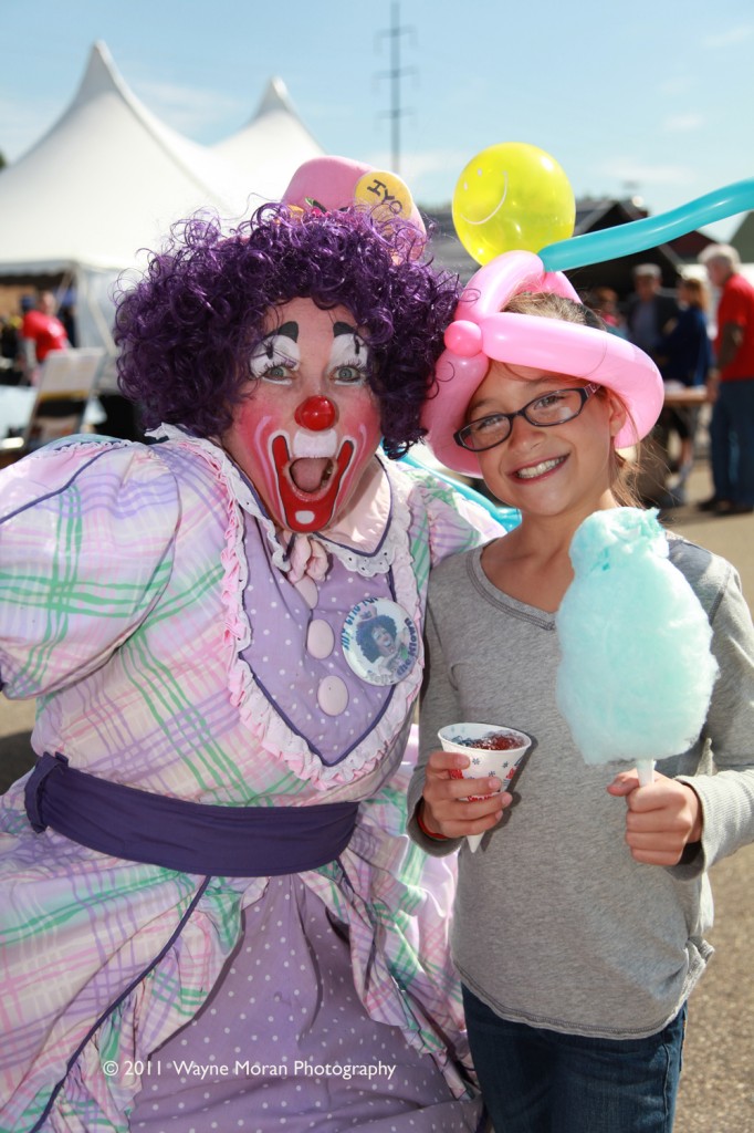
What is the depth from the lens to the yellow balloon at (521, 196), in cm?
178.7
